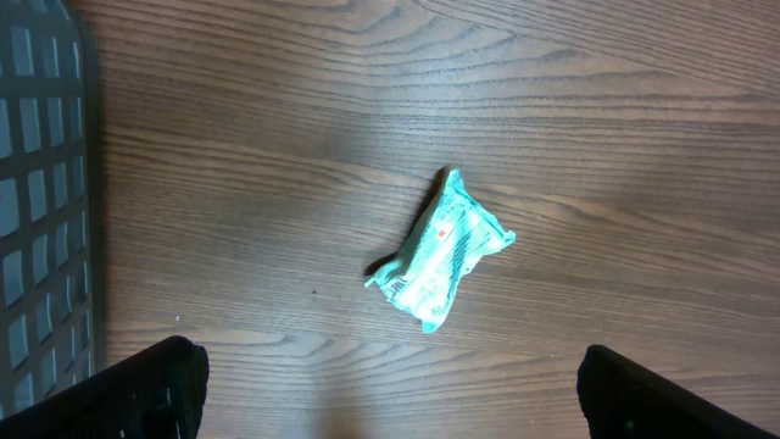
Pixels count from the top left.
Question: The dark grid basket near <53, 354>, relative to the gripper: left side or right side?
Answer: left

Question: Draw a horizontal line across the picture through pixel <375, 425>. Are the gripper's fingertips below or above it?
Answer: above

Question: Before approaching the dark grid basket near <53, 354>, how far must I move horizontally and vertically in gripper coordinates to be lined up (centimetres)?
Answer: left by 20.3 cm and down by 10.4 cm

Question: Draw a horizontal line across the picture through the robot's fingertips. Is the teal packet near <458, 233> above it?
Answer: yes

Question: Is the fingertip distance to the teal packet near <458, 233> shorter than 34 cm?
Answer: yes

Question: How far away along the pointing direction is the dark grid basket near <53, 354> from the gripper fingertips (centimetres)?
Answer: 10.6 cm

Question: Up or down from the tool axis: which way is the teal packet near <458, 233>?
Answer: down

